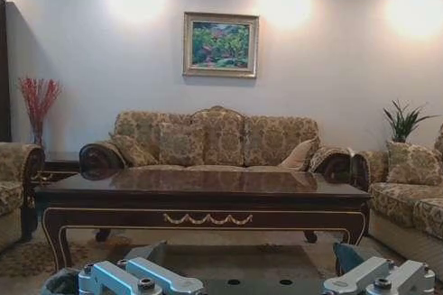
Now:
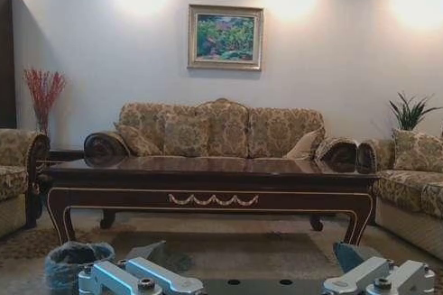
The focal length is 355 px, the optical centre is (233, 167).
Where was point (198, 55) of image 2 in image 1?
[193, 62]
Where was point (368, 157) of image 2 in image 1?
[362, 168]
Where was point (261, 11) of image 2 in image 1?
[256, 18]
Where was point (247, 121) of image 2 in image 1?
[242, 129]
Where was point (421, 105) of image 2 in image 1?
[415, 113]
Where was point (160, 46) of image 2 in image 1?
[155, 53]
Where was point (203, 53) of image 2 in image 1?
[198, 61]
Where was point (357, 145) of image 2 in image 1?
[352, 155]
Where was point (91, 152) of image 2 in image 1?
[86, 164]
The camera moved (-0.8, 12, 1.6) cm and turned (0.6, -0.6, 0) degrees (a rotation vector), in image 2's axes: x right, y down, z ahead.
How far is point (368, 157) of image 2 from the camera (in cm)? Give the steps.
In image 1: (362, 168)
Lens distortion: small
Corrected for the turn = (362, 168) rotated by (-0.6, 0.6, 0) degrees = (366, 172)
Parallax in y = 172 - 157 = 15 px
Pixels from centre = 172 - 167 = 5 px
Depth = (focal length * move down - pixels from centre * move ahead) / parallax = (355 * 12 - 5 * 1.6) / 15 = (4260 - 8) / 15 = 4252 / 15 = 283.5 cm
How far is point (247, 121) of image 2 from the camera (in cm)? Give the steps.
In image 1: (242, 129)
Lens distortion: small
Corrected for the turn = (242, 129) rotated by (-0.6, 0.6, 0) degrees = (246, 133)
Parallax in y = 133 - 121 = 12 px
Pixels from centre = 133 - 167 = -34 px
Depth = (focal length * move down - pixels from centre * move ahead) / parallax = (355 * 12 - (-34) * 1.6) / 12 = (4260 - (-54.4)) / 12 = 4314.4 / 12 = 359.5 cm
